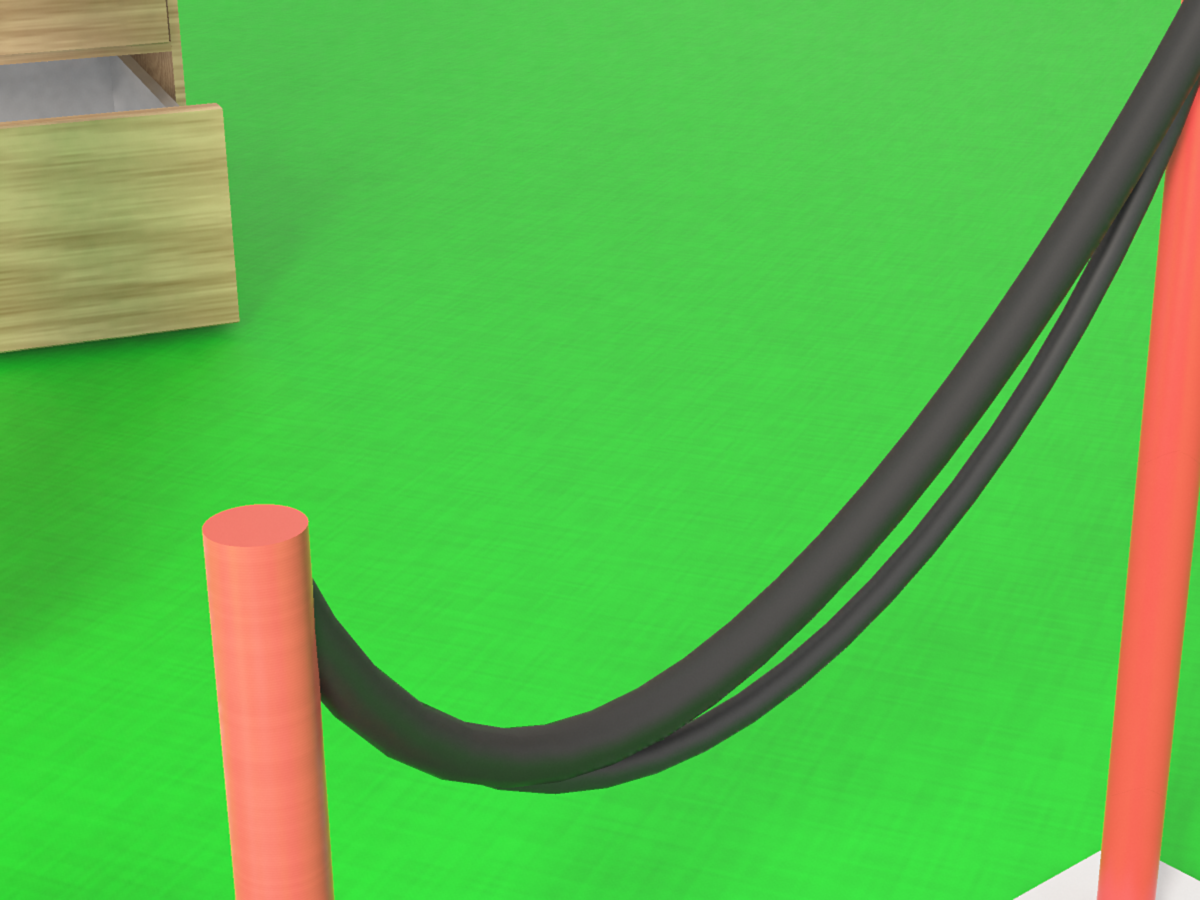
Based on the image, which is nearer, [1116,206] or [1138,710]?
[1116,206]

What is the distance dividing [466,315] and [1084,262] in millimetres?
712

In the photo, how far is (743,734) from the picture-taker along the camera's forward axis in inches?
28.14

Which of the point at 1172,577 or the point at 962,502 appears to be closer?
the point at 962,502

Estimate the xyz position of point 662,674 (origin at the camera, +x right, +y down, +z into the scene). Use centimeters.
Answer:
(1.3, 4.7, 43.1)

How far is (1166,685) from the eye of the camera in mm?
543

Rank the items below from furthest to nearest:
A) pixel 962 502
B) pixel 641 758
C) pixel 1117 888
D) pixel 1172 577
pixel 1117 888 > pixel 1172 577 > pixel 962 502 > pixel 641 758

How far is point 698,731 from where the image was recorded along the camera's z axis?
43.7cm

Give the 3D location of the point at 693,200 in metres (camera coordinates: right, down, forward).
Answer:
(0.063, -0.169, 1.384)

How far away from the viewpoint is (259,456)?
96.1 cm

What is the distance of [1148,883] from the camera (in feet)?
1.858

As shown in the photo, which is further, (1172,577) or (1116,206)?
(1172,577)

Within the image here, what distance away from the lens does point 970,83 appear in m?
1.728

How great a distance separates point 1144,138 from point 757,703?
0.159 meters

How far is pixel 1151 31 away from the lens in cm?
194.1

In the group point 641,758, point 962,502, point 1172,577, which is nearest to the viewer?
point 641,758

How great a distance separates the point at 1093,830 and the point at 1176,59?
0.919 ft

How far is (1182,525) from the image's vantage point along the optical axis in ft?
1.724

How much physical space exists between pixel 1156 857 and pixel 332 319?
687 millimetres

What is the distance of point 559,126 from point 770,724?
0.945 m

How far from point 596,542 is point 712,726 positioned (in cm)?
42.9

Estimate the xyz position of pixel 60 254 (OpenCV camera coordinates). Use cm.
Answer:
(-28.4, -10.3, 107.6)

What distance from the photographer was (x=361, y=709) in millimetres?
371
